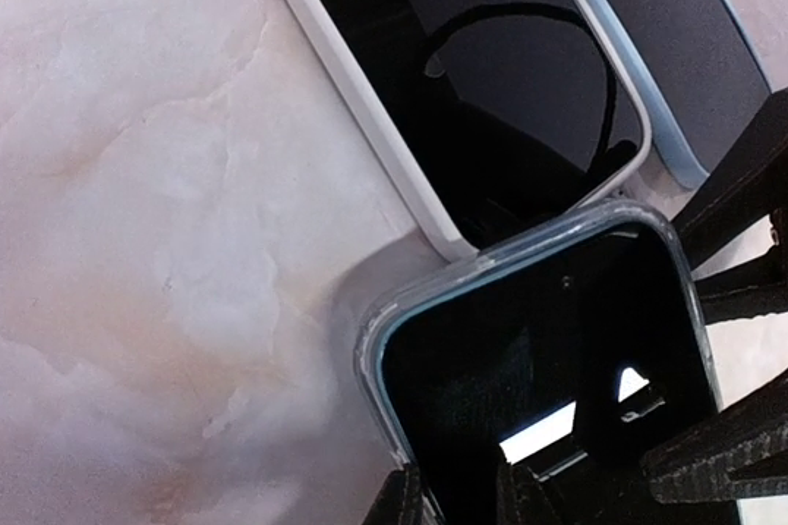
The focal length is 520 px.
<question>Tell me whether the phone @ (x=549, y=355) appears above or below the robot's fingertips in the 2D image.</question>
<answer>above</answer>
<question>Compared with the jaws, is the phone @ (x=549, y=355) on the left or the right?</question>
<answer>right</answer>
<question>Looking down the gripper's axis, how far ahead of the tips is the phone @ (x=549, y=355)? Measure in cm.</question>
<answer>2.0 cm</answer>
